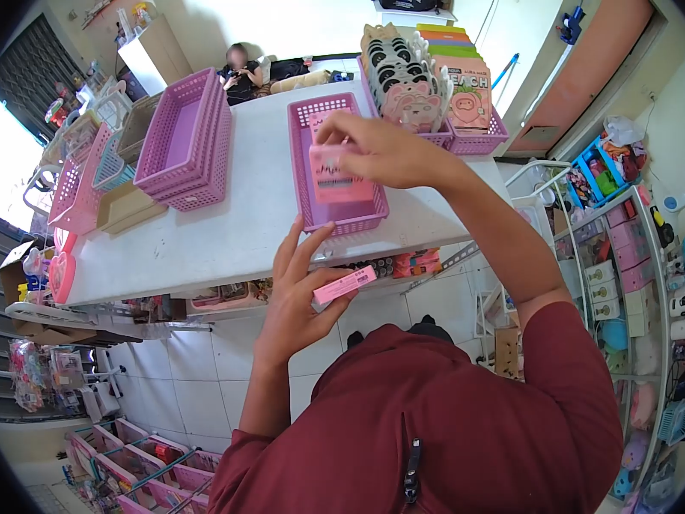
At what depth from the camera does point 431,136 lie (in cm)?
38.0

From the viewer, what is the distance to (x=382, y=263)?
785 mm

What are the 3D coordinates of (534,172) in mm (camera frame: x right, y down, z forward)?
(1501, -657, 1589)

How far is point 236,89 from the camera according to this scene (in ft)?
5.753

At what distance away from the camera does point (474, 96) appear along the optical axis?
1.224 feet

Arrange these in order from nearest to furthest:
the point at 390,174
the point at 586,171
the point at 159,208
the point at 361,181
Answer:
the point at 390,174 < the point at 361,181 < the point at 159,208 < the point at 586,171

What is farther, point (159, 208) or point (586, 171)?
point (586, 171)

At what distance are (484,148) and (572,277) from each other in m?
1.193

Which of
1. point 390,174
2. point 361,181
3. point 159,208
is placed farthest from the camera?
point 159,208

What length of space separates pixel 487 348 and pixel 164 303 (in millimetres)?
1526

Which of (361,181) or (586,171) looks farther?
(586,171)

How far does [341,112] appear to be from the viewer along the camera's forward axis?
26.2 cm

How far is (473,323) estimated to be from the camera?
1.337 metres

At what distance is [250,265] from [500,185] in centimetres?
47.9

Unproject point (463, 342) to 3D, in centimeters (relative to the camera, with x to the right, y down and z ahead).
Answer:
(68.5, 49.0, 133.7)

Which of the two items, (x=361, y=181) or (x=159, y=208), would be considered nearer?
(x=361, y=181)

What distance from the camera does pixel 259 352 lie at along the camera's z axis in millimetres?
327

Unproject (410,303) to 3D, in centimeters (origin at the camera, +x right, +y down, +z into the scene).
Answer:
(39.1, 26.9, 148.0)

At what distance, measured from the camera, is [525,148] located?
1.436 m

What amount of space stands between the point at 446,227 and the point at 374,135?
0.215 m

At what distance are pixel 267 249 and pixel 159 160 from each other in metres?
0.262

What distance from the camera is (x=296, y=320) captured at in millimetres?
301

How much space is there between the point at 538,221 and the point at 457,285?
0.588m
